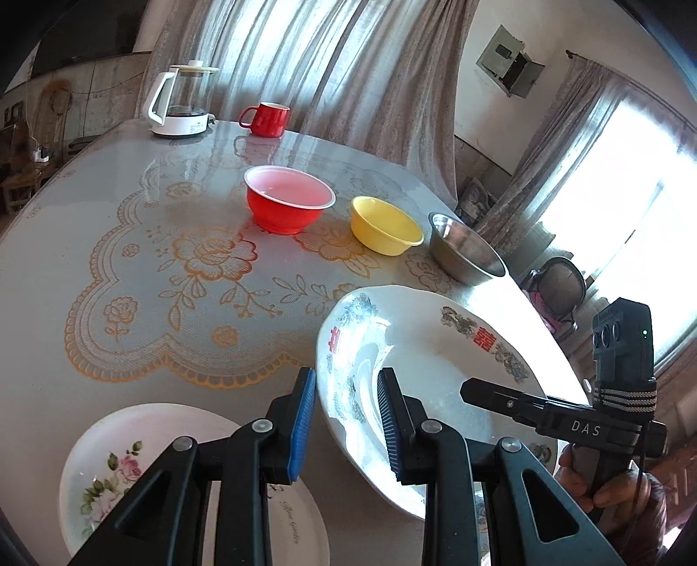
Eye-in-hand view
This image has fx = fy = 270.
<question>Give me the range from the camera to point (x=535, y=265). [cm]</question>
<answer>192.2 cm</answer>
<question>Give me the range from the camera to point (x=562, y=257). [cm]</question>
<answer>161.1 cm</answer>
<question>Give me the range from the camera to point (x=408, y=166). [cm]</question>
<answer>164.4 cm</answer>
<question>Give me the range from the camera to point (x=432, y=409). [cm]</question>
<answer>20.1 cm</answer>
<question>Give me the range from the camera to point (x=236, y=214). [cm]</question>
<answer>30.2 cm</answer>
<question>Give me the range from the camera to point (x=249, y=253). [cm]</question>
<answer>26.7 cm</answer>
